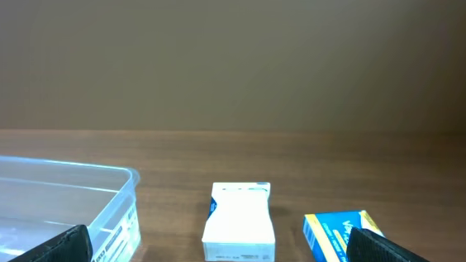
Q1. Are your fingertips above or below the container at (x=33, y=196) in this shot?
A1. below

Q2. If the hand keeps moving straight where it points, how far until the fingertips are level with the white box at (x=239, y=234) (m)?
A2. 0.154 meters

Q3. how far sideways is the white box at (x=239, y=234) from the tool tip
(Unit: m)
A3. 0.013 meters to the right

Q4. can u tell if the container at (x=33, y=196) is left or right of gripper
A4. left

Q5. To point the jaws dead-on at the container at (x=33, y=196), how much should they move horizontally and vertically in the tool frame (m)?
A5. 0.262 meters to the left / 0.145 meters down

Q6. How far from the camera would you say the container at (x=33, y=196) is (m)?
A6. 0.358 meters

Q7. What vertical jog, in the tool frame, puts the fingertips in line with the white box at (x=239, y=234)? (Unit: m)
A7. 0.145 meters down

